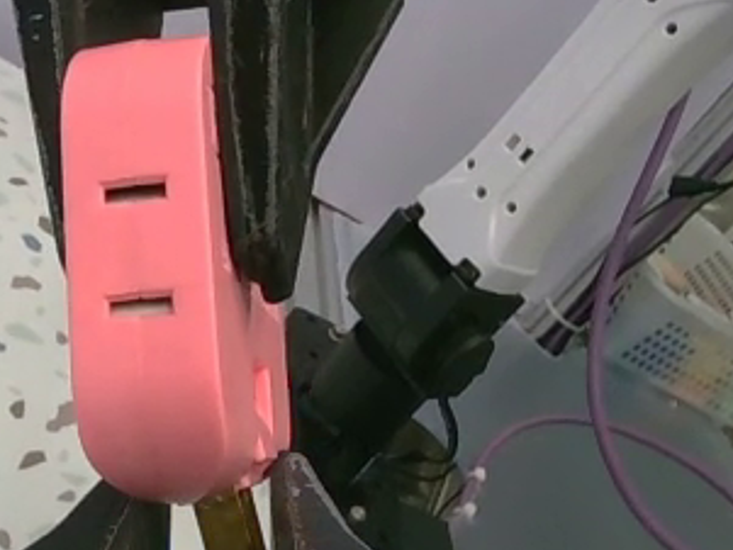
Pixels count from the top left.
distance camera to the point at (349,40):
16 centimetres
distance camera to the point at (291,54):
13 centimetres
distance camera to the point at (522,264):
51 centimetres
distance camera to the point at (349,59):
16 centimetres
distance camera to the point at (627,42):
46 centimetres
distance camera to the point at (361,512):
54 centimetres
